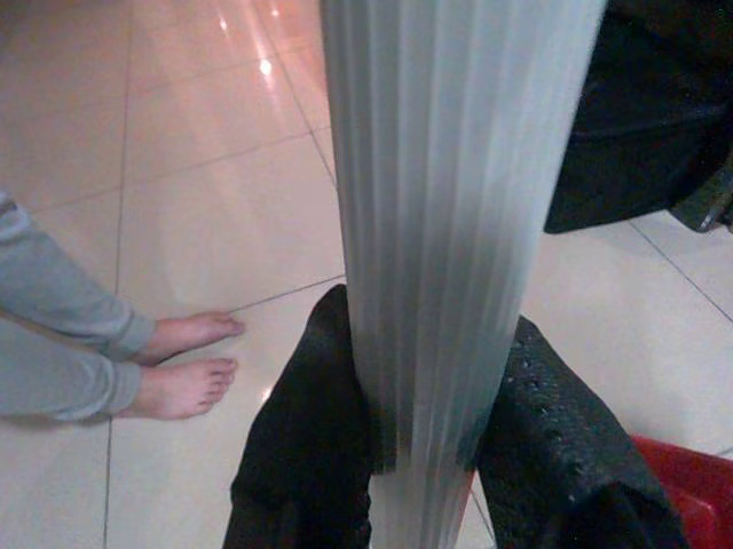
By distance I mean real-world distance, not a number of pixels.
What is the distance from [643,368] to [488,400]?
32.74 inches

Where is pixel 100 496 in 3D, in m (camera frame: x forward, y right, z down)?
(0.728, -0.423, 0.351)

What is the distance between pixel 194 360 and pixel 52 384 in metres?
0.250

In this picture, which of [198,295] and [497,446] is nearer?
[497,446]

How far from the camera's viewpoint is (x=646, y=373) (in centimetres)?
75.8

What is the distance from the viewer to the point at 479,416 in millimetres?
68

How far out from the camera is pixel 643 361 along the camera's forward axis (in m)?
0.771

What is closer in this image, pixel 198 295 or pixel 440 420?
pixel 440 420

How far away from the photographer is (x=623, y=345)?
79.1 cm

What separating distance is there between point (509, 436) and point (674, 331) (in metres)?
0.890

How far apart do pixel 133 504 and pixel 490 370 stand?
2.728 ft

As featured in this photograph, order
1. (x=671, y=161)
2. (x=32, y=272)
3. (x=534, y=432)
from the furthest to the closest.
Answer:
(x=671, y=161) > (x=32, y=272) > (x=534, y=432)

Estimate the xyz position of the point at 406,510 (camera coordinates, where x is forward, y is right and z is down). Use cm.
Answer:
(8.9, 0.7, 4.5)

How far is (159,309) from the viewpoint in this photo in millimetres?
934

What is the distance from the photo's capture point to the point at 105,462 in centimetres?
75.7

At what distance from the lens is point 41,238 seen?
0.683 metres

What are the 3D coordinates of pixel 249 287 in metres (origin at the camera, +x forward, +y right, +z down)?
(0.942, -0.244, 0.028)

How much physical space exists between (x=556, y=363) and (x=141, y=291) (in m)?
1.030

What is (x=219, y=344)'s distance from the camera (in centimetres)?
87.3

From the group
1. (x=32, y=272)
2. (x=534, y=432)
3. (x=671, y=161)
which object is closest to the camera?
(x=534, y=432)

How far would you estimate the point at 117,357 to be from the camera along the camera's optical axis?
80.4cm

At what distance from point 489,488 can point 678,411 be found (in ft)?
2.647

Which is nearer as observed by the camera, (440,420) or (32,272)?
(440,420)
